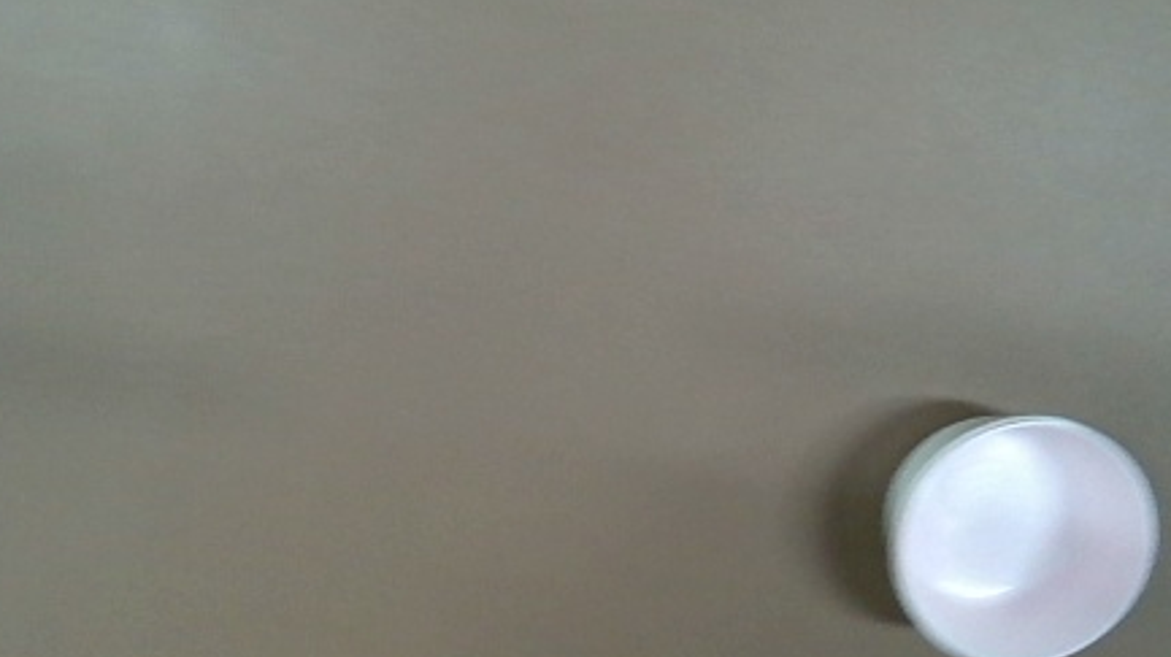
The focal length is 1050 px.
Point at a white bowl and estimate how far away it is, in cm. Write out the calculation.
Pixel: (1018, 517)
Edge pixels: (891, 542), (1156, 542)
Size in the image = 1156 - 891 = 265 px
Physical size ≈ 12.4 cm
Depth = focal length · physical size / size in the image = 1050 · 12.4 / 265 = 49.1 cm
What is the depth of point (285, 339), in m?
0.502
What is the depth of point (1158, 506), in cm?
52.6
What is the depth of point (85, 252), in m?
0.491
